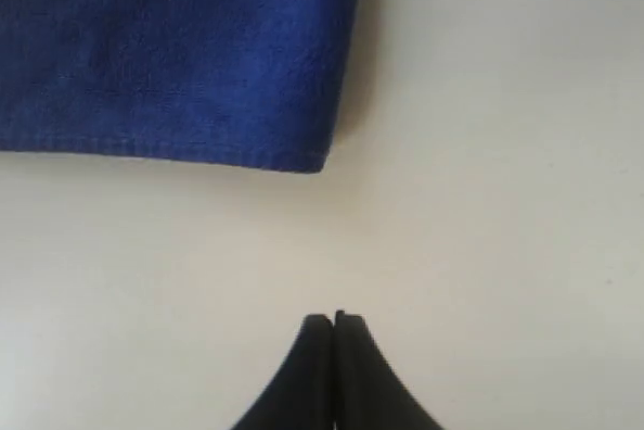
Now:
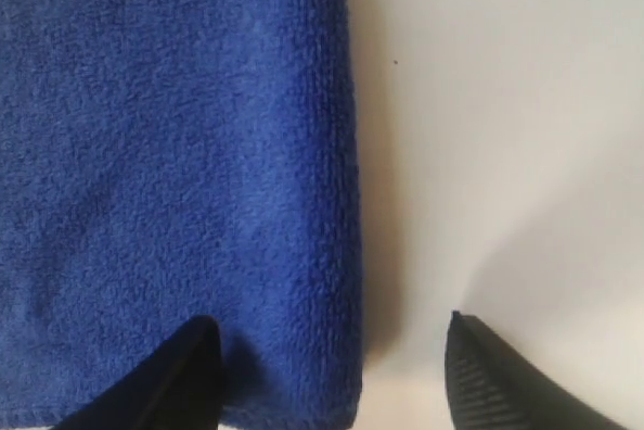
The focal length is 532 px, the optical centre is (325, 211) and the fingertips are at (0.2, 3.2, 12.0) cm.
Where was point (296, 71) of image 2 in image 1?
out of view
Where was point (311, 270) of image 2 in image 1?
[319, 51]
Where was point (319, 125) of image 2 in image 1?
out of view
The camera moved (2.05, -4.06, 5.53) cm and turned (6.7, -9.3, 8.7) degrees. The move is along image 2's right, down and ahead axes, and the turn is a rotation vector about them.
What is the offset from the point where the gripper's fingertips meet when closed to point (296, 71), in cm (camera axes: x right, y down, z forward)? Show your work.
In image 1: out of view, so can't triangulate
Depth ≈ 10.4 cm
Right of the camera = (x − centre x) × depth ÷ focal length = (296 − 325) × 10.4 ÷ 532 = -0.6 cm
Down from the camera = (y − centre y) × depth ÷ focal length = (71 − 211) × 10.4 ÷ 532 = -2.7 cm
Offset = (right, down, depth) − fingertips = (-0.6, -2.7, 10.4) − (0.2, 3.2, 12.0) = (-0.8, -5.9, -1.6) cm
Would closing now pinch that exact spot? no
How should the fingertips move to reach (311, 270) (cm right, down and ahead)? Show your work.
In image 1: (319, 51)
Lens distortion: small
Corrected for the turn = (319, 51) rotated by (-6.7, 9.3, -8.7) degrees = (386, 112)
Disparity in y = 112 − 270 = -158 px
Pixels from centre = 112 − 211 = -99 px
Depth = (focal length × move down − pixels from centre × move ahead) ÷ disparity = (532 × (-4.06) − (-99) × 5.53) ÷ (-158) = (-2159.92 − (-547.47)) ÷ (-158) = -1612.45 ÷ (-158) = 10.2 cm
Right of the camera = (x − centre x) × depth ÷ focal length = (311 − 325) × 10.2 ÷ 532 = -0.3 cm
Down from the camera = (y − centre y) × depth ÷ focal length = (270 − 211) × 10.2 ÷ 532 = 1.1 cm
Offset = (right, down, depth) − fingertips = (-0.3, 1.1, 10.2) − (0.2, 3.2, 12.0) = (-0.5, -2.1, -1.8) cm
Would closing now pinch that exact spot? no
